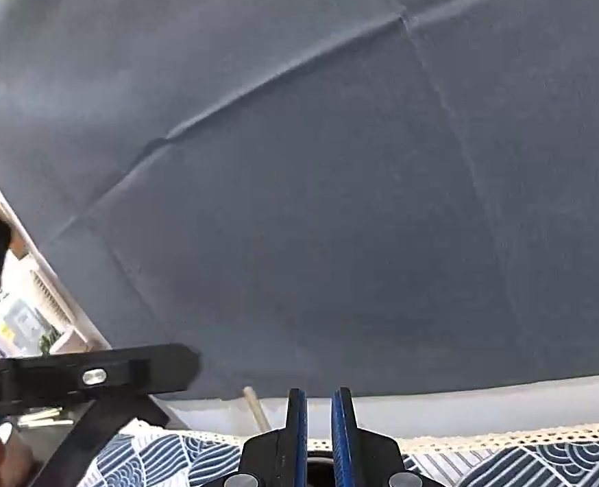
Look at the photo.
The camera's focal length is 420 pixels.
Of the two, the point at (99, 277) and the point at (566, 138), which one is farther back?
Options: the point at (99, 277) | the point at (566, 138)
the point at (99, 277)
farther from camera: the point at (199, 435) than the point at (528, 319)?
Options: Yes | No
Yes
the depth at the point at (323, 407)?
Options: 449 mm | 803 mm
449 mm
